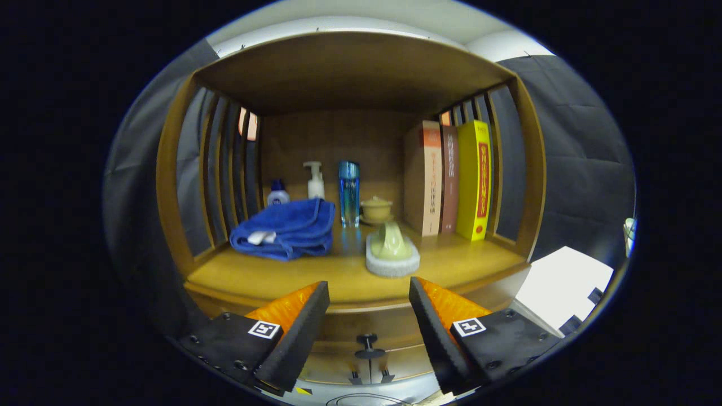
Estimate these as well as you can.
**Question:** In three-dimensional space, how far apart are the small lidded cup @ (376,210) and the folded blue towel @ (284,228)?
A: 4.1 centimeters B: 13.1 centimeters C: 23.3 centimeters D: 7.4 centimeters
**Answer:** C: 23.3 centimeters

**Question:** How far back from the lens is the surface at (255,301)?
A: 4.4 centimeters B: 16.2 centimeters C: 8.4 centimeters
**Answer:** B: 16.2 centimeters

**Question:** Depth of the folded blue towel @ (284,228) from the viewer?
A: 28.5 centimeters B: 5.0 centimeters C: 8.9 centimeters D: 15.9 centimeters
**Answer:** A: 28.5 centimeters

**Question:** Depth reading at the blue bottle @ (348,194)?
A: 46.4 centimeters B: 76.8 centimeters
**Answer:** A: 46.4 centimeters

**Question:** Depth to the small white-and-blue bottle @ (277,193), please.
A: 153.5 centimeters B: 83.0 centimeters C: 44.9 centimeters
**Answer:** C: 44.9 centimeters

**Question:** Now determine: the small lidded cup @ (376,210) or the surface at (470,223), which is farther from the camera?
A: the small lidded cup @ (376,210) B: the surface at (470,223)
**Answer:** A: the small lidded cup @ (376,210)

